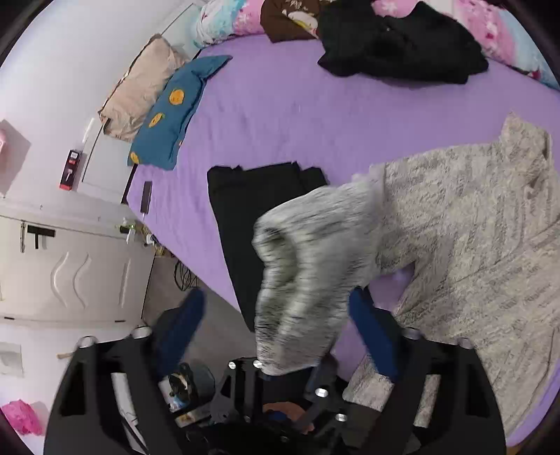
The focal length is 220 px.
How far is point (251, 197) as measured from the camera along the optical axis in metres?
0.503

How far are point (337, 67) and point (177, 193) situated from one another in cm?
72.7

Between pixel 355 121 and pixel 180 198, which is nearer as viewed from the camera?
pixel 355 121

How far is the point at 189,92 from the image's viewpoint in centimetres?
79.2

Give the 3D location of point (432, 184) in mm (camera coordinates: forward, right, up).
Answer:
(333, 303, 95)

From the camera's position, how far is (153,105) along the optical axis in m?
0.883

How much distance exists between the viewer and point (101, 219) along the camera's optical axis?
1.069 metres

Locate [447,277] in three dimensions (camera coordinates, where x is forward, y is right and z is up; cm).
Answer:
(29.7, 31.3, -8.1)

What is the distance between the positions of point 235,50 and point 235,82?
0.299 meters

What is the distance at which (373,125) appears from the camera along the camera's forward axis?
1.429ft

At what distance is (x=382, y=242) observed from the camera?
355 mm

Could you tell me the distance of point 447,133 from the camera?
1.086ft

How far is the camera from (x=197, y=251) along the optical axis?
2.289ft

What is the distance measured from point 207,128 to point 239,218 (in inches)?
18.43

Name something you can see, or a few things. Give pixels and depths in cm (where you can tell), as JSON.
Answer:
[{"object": "white door", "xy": [70, 263]}, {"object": "grey knitted sweater", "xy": [472, 228]}, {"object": "folded black garment", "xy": [252, 195], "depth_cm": 50.2}, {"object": "blue pillow", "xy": [174, 108], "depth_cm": 80.1}]

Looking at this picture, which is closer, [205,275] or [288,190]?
[288,190]

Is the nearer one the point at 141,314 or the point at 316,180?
the point at 316,180

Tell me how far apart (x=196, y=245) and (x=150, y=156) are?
55.4cm
